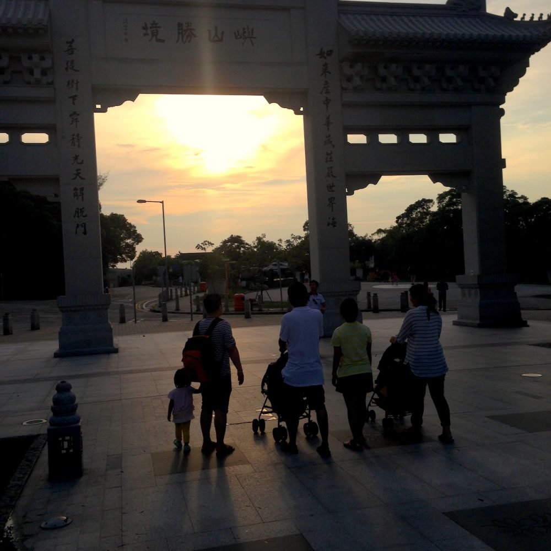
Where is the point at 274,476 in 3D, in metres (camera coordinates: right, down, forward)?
(-0.01, 1.90, 5.70)

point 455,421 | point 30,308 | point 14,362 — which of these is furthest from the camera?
point 30,308

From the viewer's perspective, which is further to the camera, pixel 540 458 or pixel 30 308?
pixel 30 308

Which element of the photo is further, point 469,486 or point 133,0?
point 133,0

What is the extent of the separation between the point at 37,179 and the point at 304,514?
1315cm

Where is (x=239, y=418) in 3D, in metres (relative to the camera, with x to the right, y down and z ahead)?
(-0.48, 1.91, 8.09)

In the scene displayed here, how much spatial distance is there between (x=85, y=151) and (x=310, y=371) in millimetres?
11412

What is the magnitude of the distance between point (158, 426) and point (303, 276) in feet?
112

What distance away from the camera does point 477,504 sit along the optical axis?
482cm

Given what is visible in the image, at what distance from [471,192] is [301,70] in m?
6.14

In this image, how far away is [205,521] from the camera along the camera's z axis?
473 cm

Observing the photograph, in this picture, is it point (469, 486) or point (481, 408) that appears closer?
point (469, 486)

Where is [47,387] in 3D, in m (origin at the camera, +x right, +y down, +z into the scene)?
(-4.17, 2.05, 11.05)

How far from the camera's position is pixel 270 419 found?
8.01 metres

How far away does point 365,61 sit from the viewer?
55.0ft

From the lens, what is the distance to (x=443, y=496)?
502 cm

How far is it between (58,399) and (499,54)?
16206 mm

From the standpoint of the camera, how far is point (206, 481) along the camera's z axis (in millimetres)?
5656

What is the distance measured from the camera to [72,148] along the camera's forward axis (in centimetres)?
1534

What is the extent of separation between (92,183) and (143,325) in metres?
12.4

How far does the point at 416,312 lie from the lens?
657 cm

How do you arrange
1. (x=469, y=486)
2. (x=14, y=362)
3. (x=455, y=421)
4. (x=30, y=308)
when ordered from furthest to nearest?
(x=30, y=308) > (x=14, y=362) > (x=455, y=421) > (x=469, y=486)

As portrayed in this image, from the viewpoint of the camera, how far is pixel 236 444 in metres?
6.83
